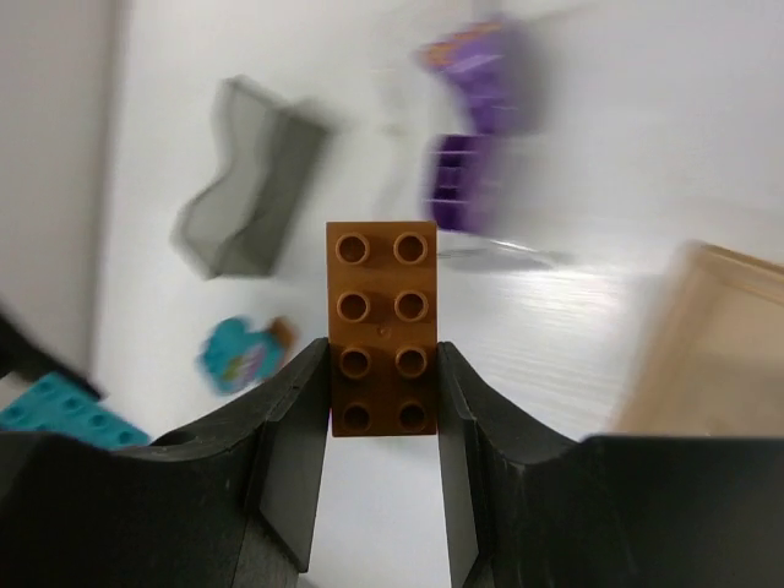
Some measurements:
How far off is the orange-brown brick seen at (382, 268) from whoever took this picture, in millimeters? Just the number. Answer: 134
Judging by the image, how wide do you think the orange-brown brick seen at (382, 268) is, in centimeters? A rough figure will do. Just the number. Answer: 3
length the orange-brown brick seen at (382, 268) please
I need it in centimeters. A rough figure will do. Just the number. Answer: 6
